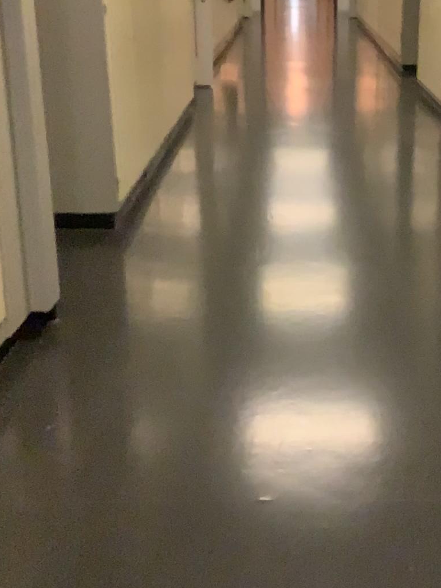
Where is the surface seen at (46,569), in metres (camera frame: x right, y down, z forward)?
(-0.41, 0.65, 2.27)

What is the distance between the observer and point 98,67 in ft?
14.8

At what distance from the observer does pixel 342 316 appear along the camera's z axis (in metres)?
3.67

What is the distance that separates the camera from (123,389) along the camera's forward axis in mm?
3148

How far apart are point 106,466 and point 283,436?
1.73ft

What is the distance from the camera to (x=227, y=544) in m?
2.34

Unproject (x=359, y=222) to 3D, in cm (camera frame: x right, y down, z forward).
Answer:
(75, -38, 484)

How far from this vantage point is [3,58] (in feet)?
10.0

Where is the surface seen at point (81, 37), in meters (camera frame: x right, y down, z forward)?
(-0.68, -1.25, 4.43)

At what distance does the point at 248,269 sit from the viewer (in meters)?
4.21

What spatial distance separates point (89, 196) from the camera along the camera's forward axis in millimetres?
4763

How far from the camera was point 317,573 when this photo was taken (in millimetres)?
2212

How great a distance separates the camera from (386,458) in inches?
105
